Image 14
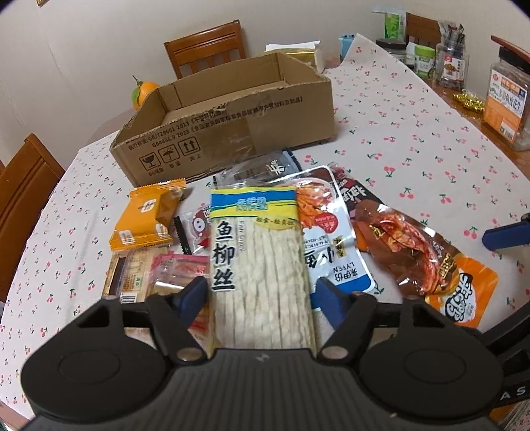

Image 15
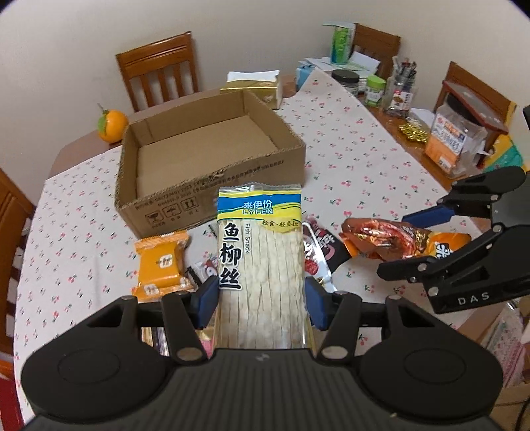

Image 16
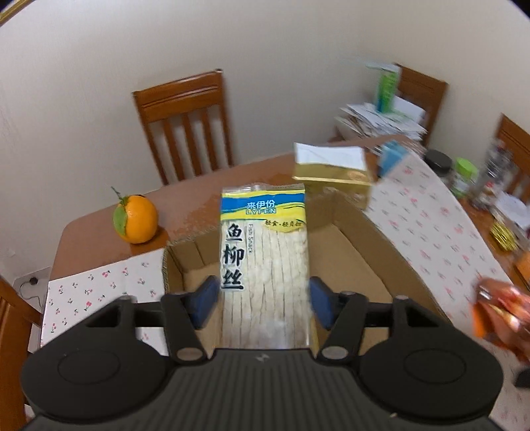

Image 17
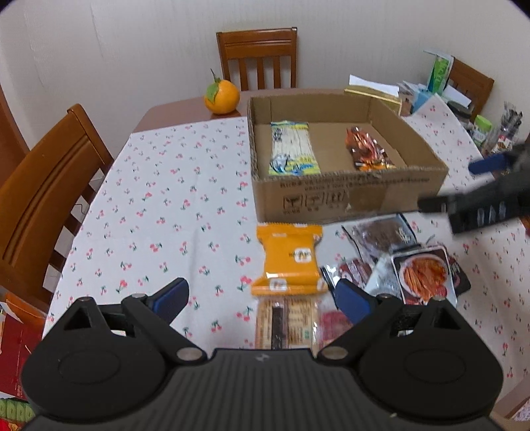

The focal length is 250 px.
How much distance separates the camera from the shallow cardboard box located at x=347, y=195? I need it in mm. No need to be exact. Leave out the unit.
261

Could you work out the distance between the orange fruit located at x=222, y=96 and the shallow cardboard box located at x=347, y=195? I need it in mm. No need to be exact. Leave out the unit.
365

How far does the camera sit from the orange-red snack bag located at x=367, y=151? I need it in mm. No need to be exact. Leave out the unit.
328

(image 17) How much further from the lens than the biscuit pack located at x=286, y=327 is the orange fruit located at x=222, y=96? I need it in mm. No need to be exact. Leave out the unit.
271

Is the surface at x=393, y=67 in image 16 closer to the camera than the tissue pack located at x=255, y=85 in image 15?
no

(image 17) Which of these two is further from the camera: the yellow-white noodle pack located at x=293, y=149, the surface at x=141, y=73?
surface at x=141, y=73

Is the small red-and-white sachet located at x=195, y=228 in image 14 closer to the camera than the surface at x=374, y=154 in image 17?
yes

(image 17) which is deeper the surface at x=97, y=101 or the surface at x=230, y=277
surface at x=97, y=101

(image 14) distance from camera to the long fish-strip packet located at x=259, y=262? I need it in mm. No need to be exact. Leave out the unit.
152

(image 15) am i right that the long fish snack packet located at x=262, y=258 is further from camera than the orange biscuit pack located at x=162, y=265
no

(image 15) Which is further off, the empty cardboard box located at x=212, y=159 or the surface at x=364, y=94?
surface at x=364, y=94

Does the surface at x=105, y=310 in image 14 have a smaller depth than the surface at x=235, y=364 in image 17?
no

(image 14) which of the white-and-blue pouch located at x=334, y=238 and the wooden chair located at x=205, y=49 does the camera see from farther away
wooden chair

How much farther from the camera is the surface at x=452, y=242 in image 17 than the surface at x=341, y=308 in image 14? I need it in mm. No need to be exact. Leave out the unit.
164

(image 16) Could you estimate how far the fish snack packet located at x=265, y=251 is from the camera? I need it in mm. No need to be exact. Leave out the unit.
159

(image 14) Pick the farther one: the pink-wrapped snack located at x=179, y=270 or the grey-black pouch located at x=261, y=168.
grey-black pouch

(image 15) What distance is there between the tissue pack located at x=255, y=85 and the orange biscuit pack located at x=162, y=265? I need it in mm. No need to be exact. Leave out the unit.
435

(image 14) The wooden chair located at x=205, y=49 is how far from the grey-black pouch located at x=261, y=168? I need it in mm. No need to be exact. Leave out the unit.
1104

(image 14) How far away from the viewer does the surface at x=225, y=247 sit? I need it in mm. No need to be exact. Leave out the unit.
158

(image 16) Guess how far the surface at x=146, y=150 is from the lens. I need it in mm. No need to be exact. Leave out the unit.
1034

